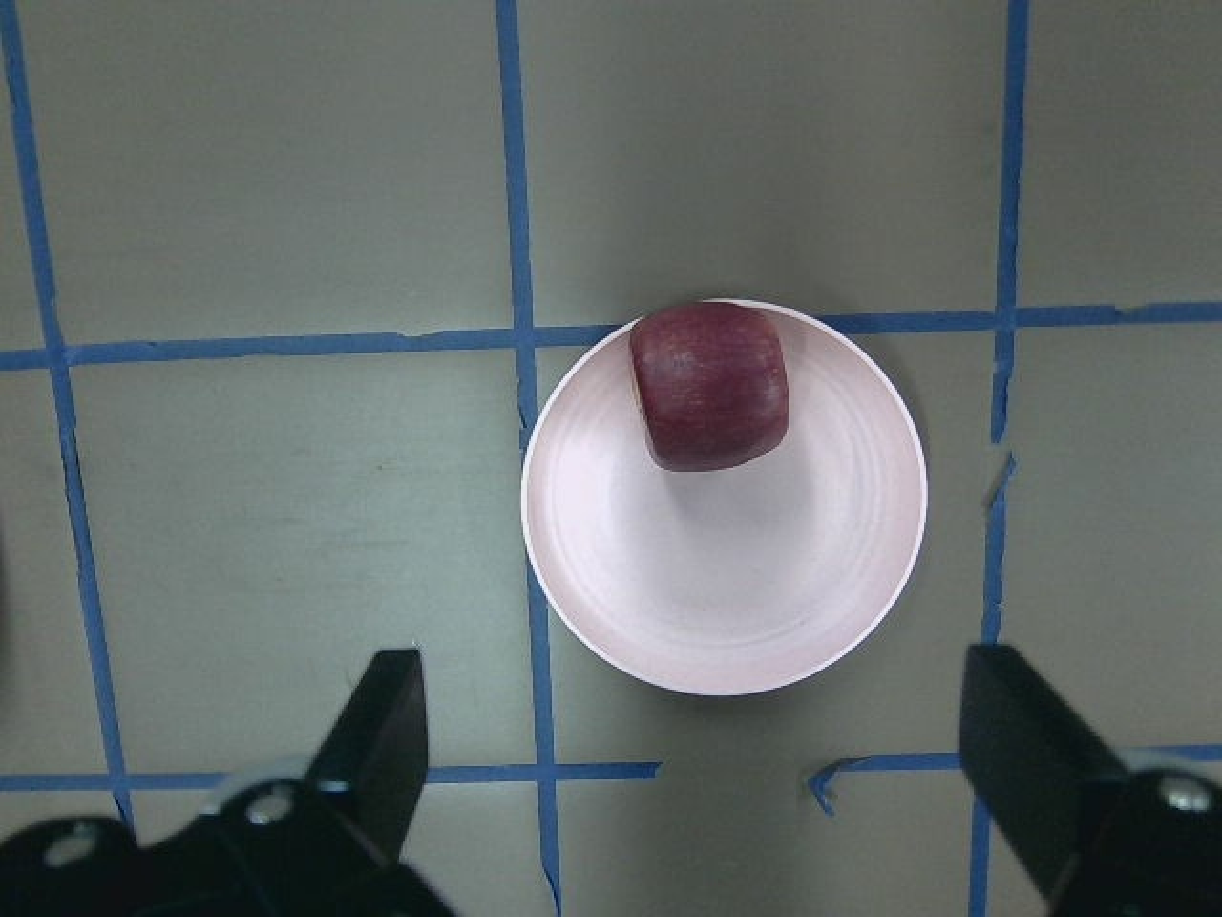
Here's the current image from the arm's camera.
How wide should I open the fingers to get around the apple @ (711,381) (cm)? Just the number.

6.3

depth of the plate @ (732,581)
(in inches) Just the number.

18.3

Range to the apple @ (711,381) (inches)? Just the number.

14.7

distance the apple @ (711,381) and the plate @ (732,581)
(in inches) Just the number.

5.3

